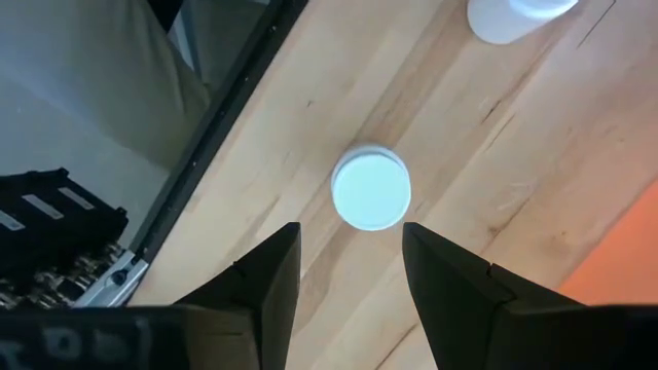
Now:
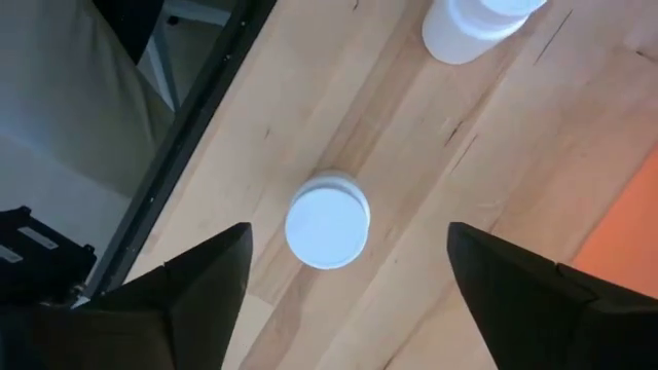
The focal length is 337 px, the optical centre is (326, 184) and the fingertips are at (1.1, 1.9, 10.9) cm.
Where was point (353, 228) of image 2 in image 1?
[396, 193]
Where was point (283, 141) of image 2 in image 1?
[323, 113]
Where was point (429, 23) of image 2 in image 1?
[475, 2]
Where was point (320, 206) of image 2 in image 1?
[369, 169]
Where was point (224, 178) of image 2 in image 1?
[265, 145]
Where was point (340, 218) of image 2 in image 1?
[385, 183]
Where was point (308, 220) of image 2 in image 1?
[357, 181]
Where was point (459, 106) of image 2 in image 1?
[499, 85]
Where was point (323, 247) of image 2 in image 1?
[368, 208]
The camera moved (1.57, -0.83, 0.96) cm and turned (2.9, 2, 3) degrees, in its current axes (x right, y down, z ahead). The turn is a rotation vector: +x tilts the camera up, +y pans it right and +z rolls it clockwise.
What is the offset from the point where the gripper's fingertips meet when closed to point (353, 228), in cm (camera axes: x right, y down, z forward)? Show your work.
Match in image 1: (396, 193)
Lens distortion: small
Without the rotation = (396, 193) rotated by (-2.9, -2, -3) degrees = (385, 207)
Disparity in x = 385 - 353 = 32 px
Pixels from centre = 385 - 326 = 59 px
Depth = (focal length * move right - pixels from centre * move ahead) / disparity = (337 * 1.57 - 59 * 0.96) / 32 = (529.09 - 56.64) / 32 = 472.45 / 32 = 14.8 cm
Right of the camera = (x - centre x) * depth / focal length = (353 - 326) * 14.8 / 337 = 1.2 cm
Down from the camera = (y - centre y) * depth / focal length = (228 - 184) * 14.8 / 337 = 1.9 cm
Offset = (right, down, depth) - fingertips = (1.2, 1.9, 14.8) - (1.1, 1.9, 10.9) = (0.1, 0.0, 3.9) cm
Would the fingertips close on that exact spot? no
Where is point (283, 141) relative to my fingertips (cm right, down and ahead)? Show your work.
Match in image 1: (323, 113)
Lens distortion: small
Without the rotation = (323, 113) rotated by (-2.9, -2, -3) degrees = (308, 131)
Disparity in x = 308 - 283 = 25 px
Pixels from centre = 308 - 326 = -18 px
Depth = (focal length * move right - pixels from centre * move ahead) / disparity = (337 * 1.57 - (-18) * 0.96) / 25 = (529.09 - (-17.28)) / 25 = 546.37 / 25 = 21.9 cm
Right of the camera = (x - centre x) * depth / focal length = (283 - 326) * 21.9 / 337 = -2.8 cm
Down from the camera = (y - centre y) * depth / focal length = (141 - 184) * 21.9 / 337 = -2.8 cm
Offset = (right, down, depth) - fingertips = (-2.8, -2.8, 21.9) - (1.1, 1.9, 10.9) = (-3.9, -4.7, 11.0) cm
Would the fingertips close on that exact spot? no
